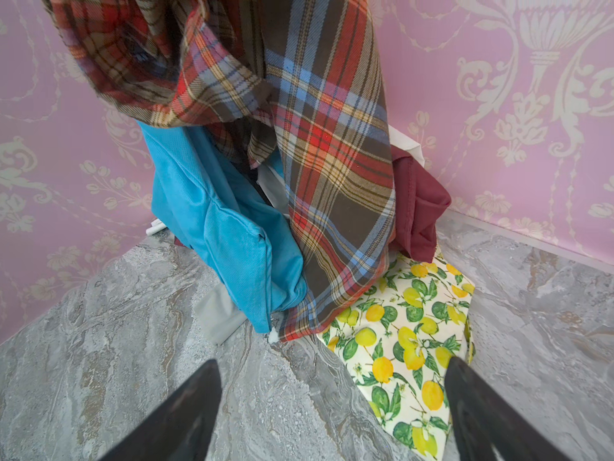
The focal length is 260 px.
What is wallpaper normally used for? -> It is used to cover and decorate walls.
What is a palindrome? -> A palindrome is a word or phrase that reads the same forwards and backwards.
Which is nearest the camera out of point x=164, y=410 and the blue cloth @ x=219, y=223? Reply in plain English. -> Point x=164, y=410 is closer to the camera.
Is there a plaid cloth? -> Yes, there is.
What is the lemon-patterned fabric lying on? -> It is lying on the grey marbled surface.
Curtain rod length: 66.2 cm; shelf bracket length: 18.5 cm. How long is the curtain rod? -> 66.2 cm
